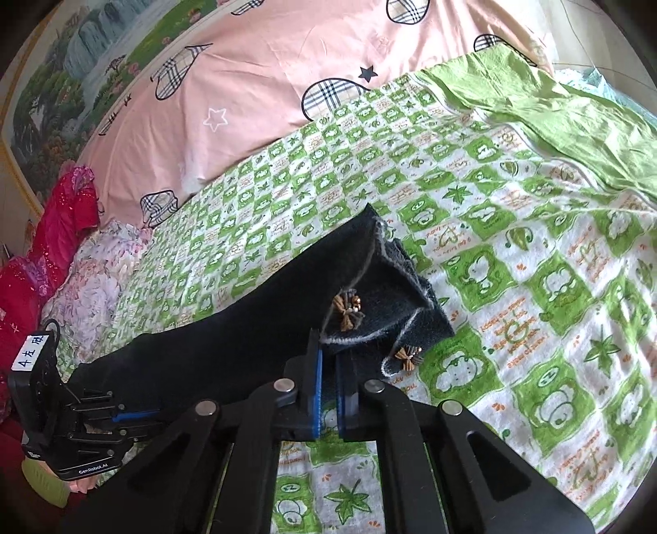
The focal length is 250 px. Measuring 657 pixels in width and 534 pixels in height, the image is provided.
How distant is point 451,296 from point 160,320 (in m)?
0.414

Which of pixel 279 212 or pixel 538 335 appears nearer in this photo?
pixel 538 335

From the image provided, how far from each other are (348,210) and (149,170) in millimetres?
590

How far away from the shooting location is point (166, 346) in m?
0.240

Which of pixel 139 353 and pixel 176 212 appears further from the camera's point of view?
pixel 176 212

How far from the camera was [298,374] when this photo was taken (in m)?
0.087

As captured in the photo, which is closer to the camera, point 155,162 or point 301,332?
point 301,332

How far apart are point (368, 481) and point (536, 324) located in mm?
126

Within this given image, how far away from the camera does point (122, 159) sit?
0.490m

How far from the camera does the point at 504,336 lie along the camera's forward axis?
0.367 ft

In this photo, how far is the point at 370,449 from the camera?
11.2 cm

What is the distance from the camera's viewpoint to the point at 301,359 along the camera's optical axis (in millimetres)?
96

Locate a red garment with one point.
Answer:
(62,221)

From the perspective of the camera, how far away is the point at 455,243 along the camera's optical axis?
0.558ft

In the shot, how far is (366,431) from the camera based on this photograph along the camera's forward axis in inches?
2.56

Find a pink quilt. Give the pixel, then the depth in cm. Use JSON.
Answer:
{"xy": [255, 73], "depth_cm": 42.1}

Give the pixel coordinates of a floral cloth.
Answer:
(94,279)

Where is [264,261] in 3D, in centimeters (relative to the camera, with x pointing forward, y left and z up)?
(30.9, 7.6, 1.2)

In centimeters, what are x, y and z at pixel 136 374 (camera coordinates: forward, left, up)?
(23.9, 24.6, -13.4)

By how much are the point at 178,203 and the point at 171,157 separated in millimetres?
132
